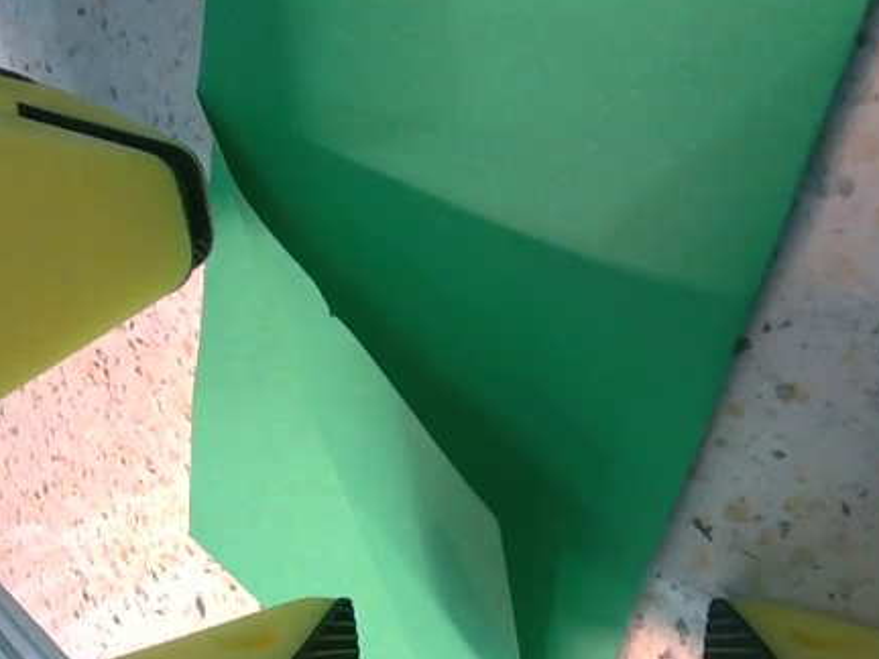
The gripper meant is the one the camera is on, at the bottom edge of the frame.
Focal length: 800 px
Along the approach direction, how far must the gripper still advance to reach the green paper at (519, 84)?

The green paper at (519, 84): 3 cm.

Distance and direction, both horizontal and vertical, from the gripper's aim to the green paper at (519, 84)?

0 cm left and 6 cm up, roughly.

